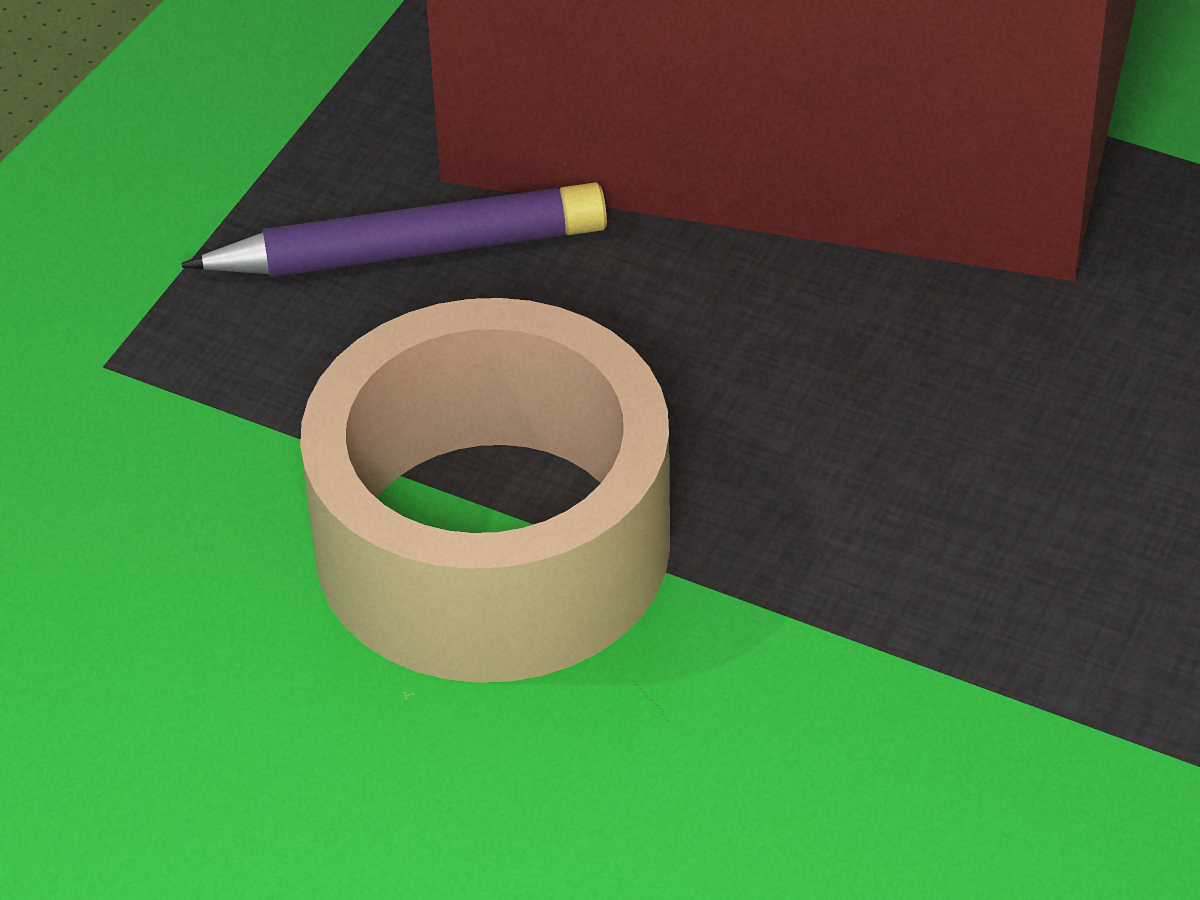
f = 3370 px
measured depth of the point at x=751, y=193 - 1.03 meters
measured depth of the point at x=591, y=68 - 1.01 meters
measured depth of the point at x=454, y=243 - 1.03 meters
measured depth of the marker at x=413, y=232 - 1.02 meters
